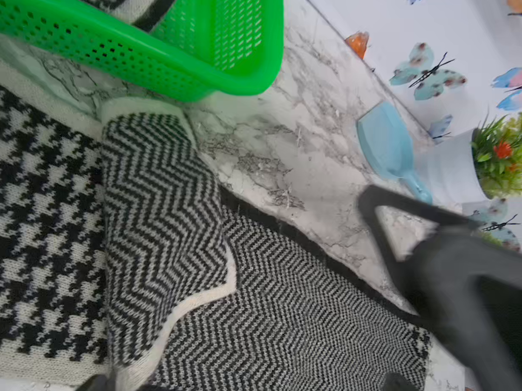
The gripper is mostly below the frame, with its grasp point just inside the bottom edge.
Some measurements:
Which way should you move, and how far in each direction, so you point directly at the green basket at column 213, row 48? left by 3.2 centimetres, up by 10.9 centimetres
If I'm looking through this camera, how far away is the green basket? 32.8 centimetres
